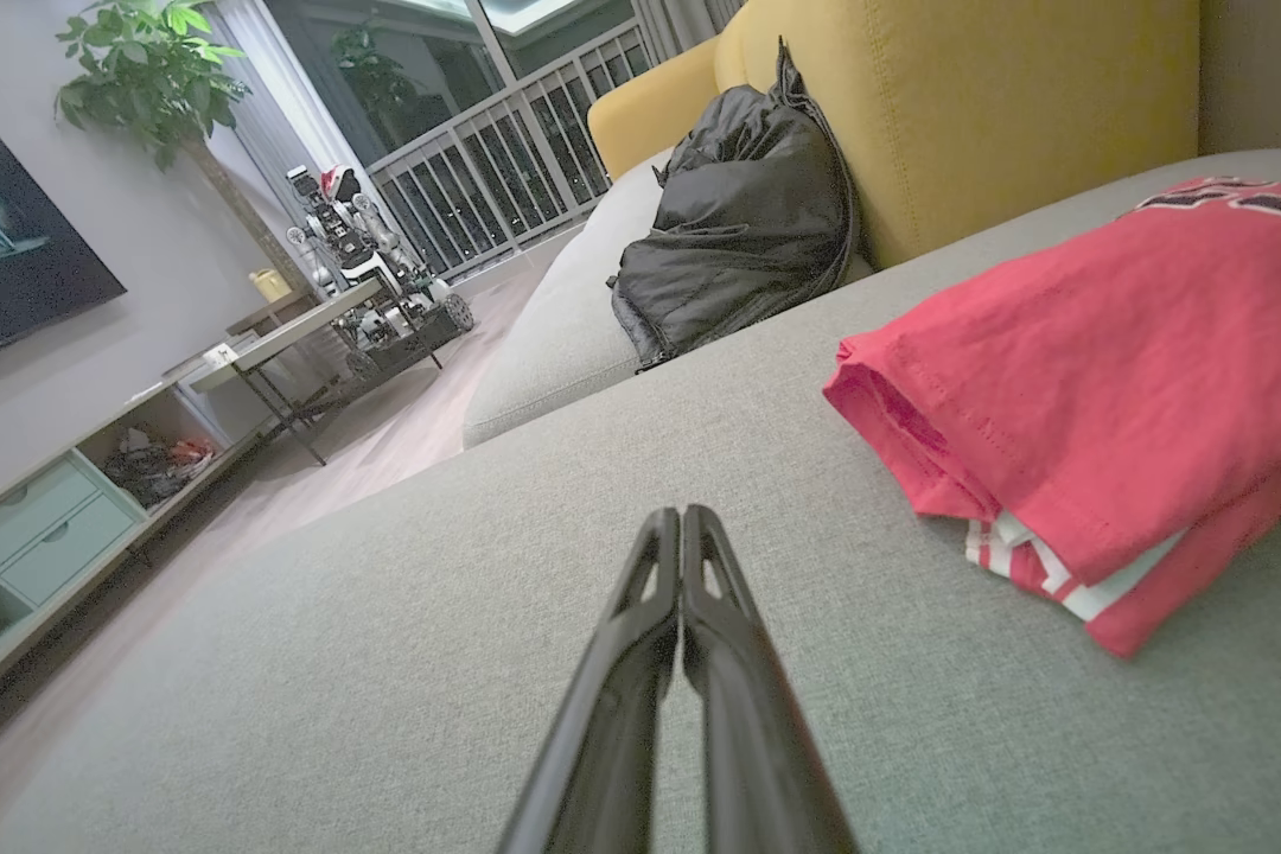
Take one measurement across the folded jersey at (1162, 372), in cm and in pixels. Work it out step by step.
Physical span ≈ 12.7 cm
Edge pixels: (1091, 230), (1249, 545)
Apparent span = √((1249 - 1091)² + (545 - 230)²) = 352 px
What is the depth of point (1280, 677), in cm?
15.2
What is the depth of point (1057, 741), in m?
0.165
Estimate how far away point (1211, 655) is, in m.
0.163
